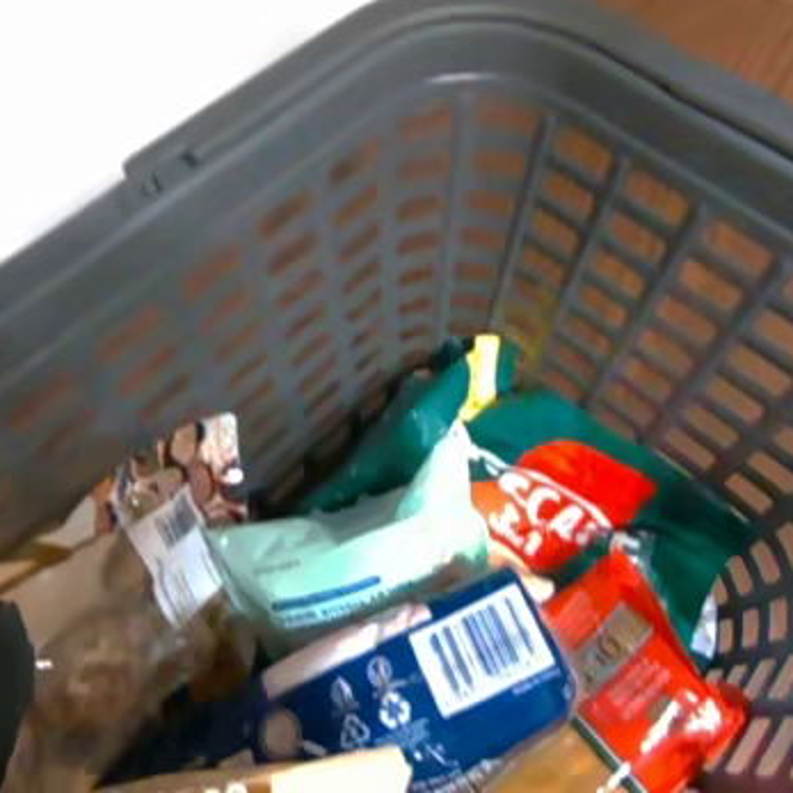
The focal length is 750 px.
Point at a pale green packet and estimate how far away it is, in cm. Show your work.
Pixel: (318, 567)
Opposite edges: (231, 599), (469, 497)
Size in pixels = sqrt((469 - 231)^2 + (599 - 497)^2) = 259 px
Actual size: about 10.6 cm
Distance = focal length * actual size / size in pixels = 750 * 10.6 / 259 = 30.7 cm
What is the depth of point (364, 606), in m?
0.295
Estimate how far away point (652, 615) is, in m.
0.312
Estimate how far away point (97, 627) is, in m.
0.274
